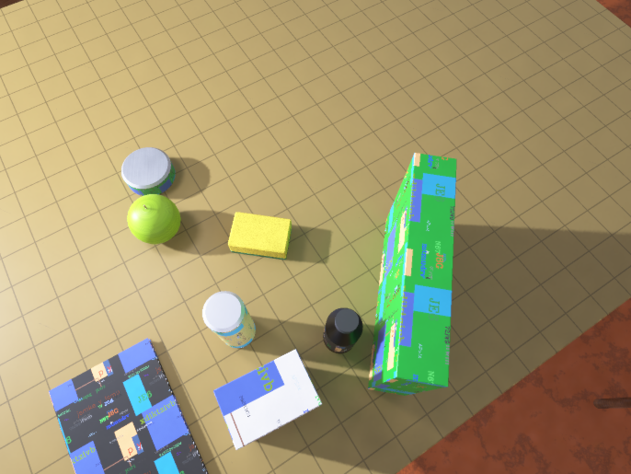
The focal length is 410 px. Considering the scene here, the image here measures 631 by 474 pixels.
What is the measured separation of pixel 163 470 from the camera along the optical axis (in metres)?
0.538

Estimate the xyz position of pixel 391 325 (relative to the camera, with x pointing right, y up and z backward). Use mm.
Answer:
(92, -107, -494)

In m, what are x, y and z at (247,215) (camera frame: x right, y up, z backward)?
(-0.111, 0.035, -0.671)

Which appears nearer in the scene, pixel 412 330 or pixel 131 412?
pixel 412 330

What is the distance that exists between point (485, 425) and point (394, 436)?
2.708 ft

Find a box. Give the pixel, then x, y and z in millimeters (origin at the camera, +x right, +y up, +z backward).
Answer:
[267,398], at (-53, -176, -438)

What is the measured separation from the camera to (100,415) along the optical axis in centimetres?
56.4

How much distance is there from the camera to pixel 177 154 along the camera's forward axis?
2.483 ft

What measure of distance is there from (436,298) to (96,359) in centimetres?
50.3

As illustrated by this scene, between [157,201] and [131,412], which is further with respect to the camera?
[157,201]

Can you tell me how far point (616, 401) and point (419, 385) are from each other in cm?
109.4

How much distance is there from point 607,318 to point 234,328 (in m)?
1.403

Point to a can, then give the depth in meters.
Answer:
[148, 171], 0.699 meters

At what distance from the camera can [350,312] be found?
523 millimetres

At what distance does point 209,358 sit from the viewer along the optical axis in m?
0.610

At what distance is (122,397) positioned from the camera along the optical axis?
1.884 ft

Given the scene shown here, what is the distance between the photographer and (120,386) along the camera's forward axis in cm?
58.0

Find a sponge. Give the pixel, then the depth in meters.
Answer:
(260, 236), 0.657 meters

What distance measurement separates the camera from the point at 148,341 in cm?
60.7

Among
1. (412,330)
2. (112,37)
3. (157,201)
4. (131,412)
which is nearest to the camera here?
(412,330)
